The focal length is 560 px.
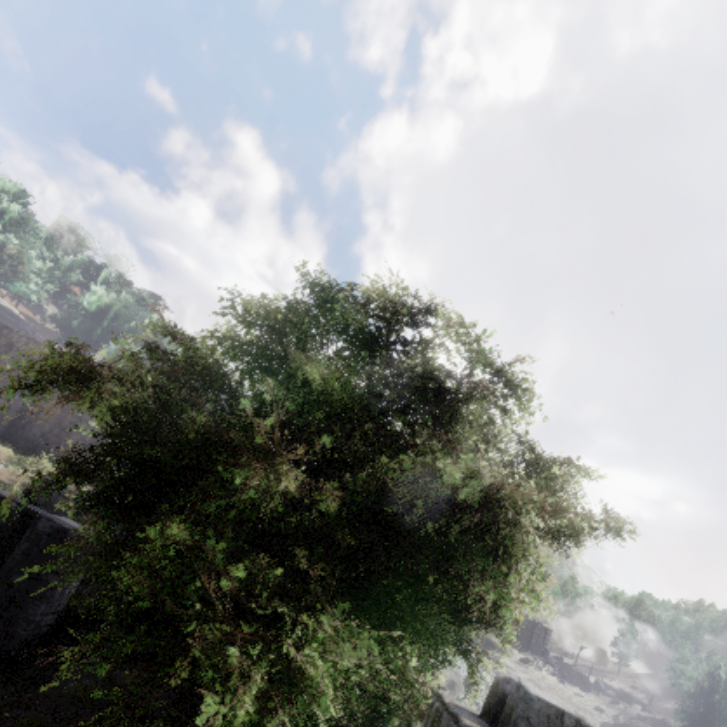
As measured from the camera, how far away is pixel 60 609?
14972mm

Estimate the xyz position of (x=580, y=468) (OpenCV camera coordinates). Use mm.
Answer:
(7321, 3578, 17554)

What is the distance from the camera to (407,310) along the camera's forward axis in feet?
30.8

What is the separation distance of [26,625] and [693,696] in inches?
2583

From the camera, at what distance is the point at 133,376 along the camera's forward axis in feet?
26.7

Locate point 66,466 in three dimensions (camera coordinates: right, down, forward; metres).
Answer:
(-4.59, 1.71, 9.47)

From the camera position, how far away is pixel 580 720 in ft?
10.6

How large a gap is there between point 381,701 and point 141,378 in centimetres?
506

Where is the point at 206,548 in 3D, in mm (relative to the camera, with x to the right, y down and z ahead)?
(-1262, 1567, 4737)

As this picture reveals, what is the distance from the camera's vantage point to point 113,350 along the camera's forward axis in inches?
2570

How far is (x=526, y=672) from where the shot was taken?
7120cm

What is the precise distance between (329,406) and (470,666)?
24.5 feet

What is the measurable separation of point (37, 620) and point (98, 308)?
67.8m

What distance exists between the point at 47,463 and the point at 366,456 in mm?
28926

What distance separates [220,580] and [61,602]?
1262cm

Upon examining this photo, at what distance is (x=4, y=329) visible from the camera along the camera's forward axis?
1472 inches

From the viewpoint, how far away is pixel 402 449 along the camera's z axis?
9.13 metres

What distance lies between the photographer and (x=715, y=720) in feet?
163
